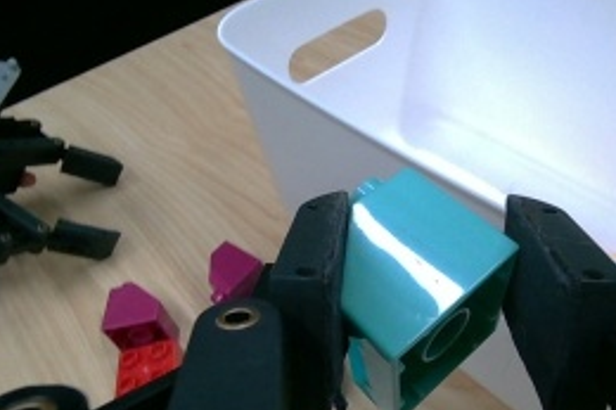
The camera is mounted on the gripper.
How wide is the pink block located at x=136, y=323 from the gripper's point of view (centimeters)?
Maybe 3.4 cm.
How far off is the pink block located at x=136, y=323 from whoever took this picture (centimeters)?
I'd estimate 28.3 cm.
